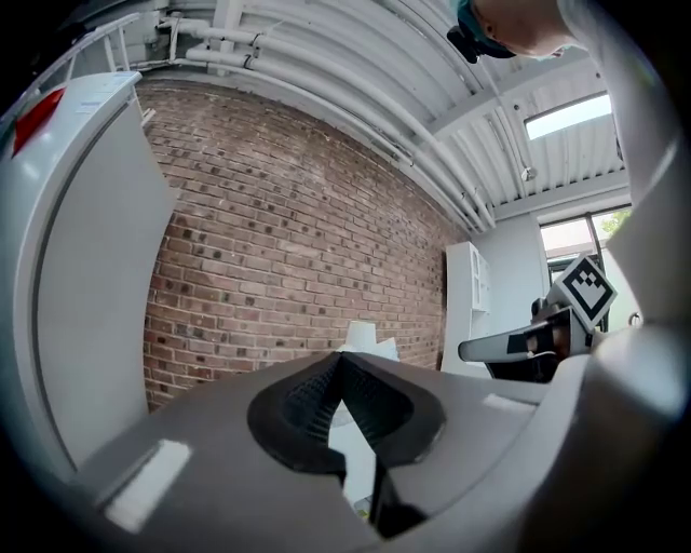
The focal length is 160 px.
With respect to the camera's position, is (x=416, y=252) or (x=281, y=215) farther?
(x=416, y=252)

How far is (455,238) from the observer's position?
6.167 feet

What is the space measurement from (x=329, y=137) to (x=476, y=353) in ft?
4.645

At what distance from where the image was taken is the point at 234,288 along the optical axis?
633 millimetres

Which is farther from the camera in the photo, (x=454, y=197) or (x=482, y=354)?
(x=454, y=197)

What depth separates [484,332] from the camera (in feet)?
4.813

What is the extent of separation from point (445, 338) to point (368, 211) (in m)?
1.352

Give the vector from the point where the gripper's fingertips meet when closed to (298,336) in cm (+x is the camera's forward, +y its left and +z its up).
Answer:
(64.0, 20.5, -25.3)

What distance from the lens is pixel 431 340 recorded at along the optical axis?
1.320m

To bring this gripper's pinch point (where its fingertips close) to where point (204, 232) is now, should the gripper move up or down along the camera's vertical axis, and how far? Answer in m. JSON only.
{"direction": "up", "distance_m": 0.232}

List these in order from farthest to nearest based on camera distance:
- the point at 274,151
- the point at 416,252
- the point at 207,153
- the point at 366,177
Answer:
the point at 416,252 → the point at 366,177 → the point at 274,151 → the point at 207,153

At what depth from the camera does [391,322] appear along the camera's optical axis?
1.075 meters

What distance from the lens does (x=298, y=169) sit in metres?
0.849

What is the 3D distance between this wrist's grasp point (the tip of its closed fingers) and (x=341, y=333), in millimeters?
809

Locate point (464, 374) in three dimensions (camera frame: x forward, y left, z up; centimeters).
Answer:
(107.6, -109.4, -87.9)

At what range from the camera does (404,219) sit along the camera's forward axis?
1292 millimetres

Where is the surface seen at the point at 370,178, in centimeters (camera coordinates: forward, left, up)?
(115.0, -24.7, 73.7)

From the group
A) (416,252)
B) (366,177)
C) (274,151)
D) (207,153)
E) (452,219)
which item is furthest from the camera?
(452,219)

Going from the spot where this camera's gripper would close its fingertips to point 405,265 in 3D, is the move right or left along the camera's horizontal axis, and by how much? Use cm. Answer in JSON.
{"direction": "right", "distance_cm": 51.0}

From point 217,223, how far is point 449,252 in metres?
1.896

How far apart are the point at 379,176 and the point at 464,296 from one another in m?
1.306

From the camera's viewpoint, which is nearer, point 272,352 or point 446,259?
point 272,352

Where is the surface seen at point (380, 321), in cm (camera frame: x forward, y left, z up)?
(102.5, -27.1, -31.4)

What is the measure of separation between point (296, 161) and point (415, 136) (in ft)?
3.503

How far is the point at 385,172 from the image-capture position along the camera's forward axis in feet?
4.161

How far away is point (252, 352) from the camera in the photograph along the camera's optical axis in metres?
0.632

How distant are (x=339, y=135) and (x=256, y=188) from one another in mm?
847
